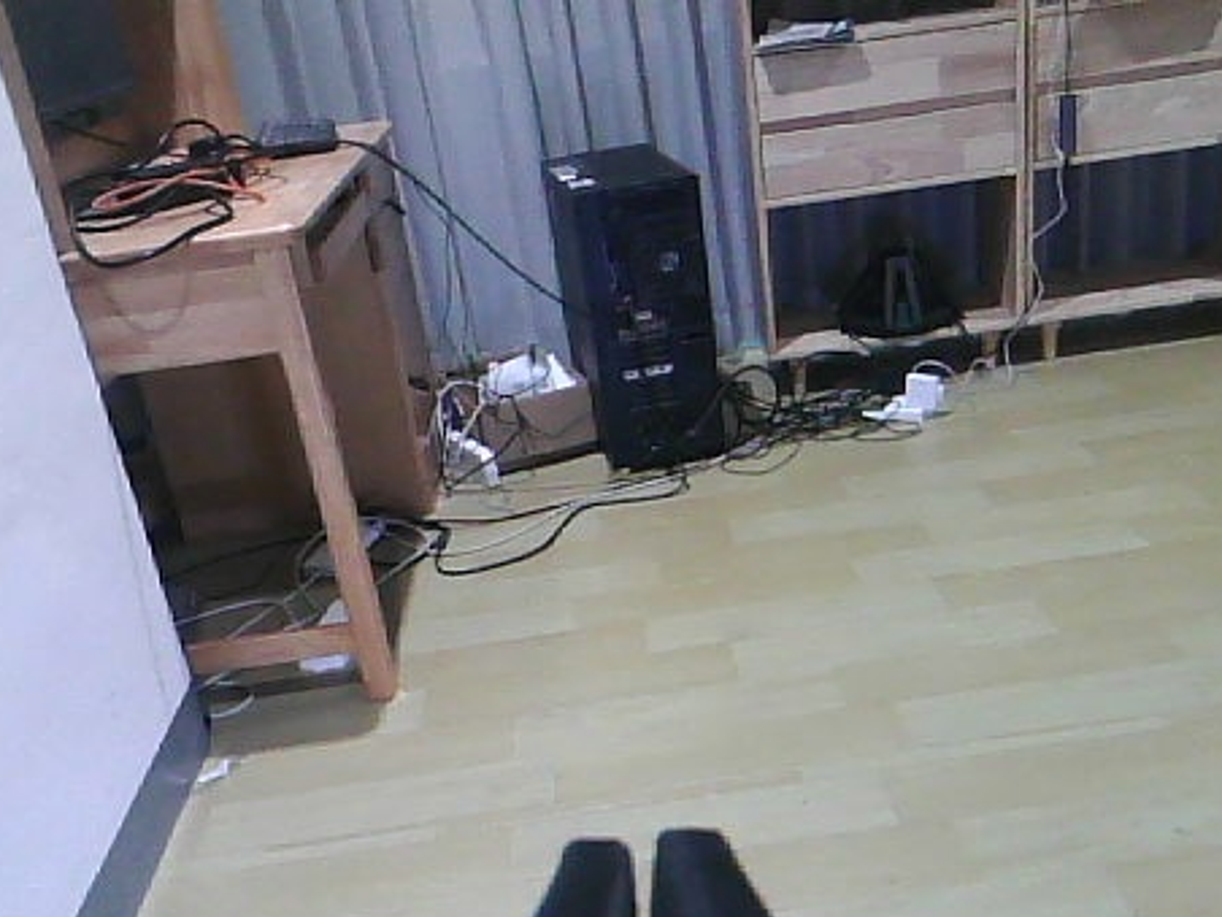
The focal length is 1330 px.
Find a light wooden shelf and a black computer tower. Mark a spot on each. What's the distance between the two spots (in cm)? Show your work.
Light wooden shelf: pixel (1025, 133), depth ≈ 288.6 cm
Black computer tower: pixel (633, 301), depth ≈ 267.8 cm
Difference in the image plane ≈ 93.3 cm
Depth difference = 288.6 - 267.8 = 20.8 cm
Total distance = √(difference in the image plane² + depth difference²) = √(93.3² + 20.8²) = 95.6 cm
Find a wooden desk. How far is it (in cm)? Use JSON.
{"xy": [217, 271], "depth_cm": 179.2}
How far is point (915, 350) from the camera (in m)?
3.20
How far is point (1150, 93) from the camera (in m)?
2.86
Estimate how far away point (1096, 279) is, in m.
3.28
